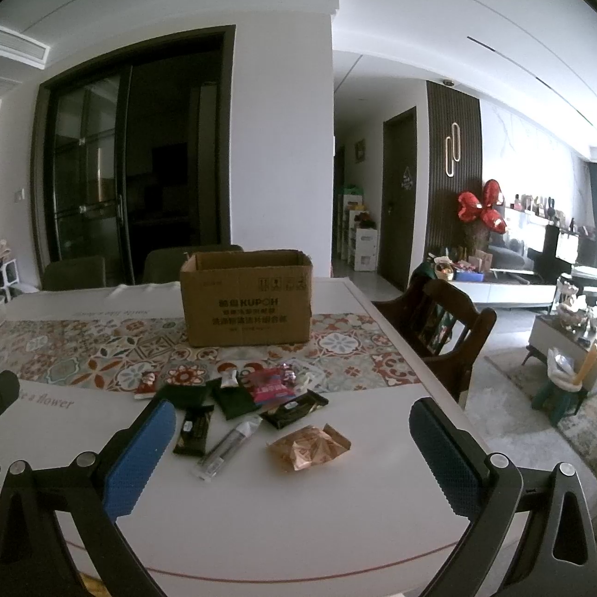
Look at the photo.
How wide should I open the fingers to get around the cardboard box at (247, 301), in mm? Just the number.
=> 229
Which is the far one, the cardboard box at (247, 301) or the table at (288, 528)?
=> cardboard box
